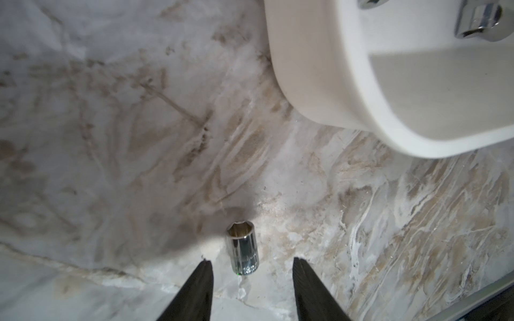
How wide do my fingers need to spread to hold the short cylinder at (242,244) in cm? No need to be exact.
2cm
